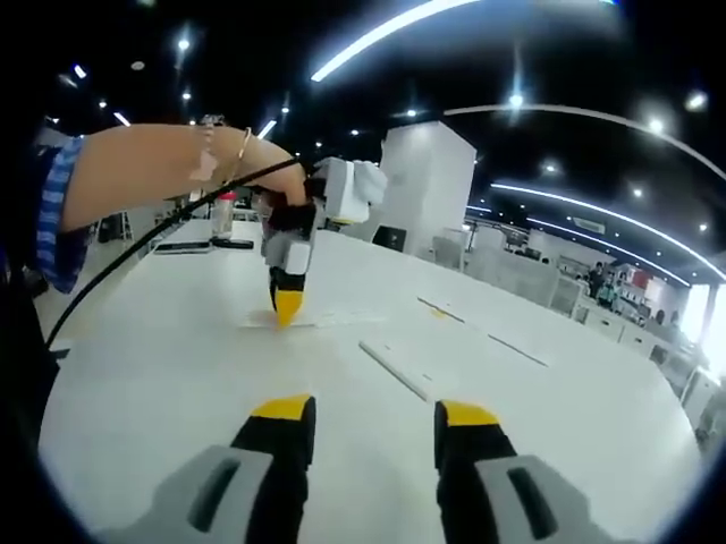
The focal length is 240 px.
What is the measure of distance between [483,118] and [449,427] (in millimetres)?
3510

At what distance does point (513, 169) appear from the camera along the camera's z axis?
10.588 ft

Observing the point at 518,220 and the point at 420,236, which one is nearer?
the point at 420,236

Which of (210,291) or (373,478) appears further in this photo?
(210,291)

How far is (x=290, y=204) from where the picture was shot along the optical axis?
0.205 metres

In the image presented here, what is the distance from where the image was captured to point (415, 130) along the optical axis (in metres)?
2.569

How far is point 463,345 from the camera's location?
26.6cm

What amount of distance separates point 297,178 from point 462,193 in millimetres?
3174

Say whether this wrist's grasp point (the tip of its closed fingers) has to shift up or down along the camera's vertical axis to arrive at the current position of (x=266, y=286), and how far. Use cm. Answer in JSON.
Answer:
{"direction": "up", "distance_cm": 5.5}

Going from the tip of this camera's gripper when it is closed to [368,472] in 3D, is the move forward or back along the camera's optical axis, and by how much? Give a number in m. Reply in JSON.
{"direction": "back", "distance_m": 0.028}

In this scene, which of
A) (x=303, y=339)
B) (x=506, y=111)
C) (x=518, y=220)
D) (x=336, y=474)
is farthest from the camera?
(x=518, y=220)

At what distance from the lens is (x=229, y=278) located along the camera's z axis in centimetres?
32.0

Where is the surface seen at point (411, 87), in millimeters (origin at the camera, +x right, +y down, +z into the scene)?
(499, -2406, 2137)

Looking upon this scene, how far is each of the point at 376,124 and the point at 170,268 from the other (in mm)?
3779

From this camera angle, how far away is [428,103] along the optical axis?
237.6 centimetres

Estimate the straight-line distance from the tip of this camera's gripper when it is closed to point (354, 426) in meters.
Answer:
0.039

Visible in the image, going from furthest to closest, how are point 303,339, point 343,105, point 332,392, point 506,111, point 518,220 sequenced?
point 518,220, point 343,105, point 506,111, point 303,339, point 332,392

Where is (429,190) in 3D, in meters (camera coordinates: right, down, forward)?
(0.686, -1.098, 2.562)

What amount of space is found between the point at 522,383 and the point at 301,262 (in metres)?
0.254

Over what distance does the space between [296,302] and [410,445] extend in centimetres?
16.6

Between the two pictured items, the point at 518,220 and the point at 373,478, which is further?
the point at 518,220

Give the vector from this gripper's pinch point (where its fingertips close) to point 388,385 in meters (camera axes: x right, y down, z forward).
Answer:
(0.003, 0.024, 0.050)

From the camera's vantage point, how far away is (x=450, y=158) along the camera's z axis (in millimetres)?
2600

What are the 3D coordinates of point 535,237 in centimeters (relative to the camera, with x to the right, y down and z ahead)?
(353.7, -103.2, 415.0)

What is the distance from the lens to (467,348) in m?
0.258

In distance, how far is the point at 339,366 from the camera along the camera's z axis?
0.188 metres

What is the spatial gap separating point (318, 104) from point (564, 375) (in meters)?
3.922
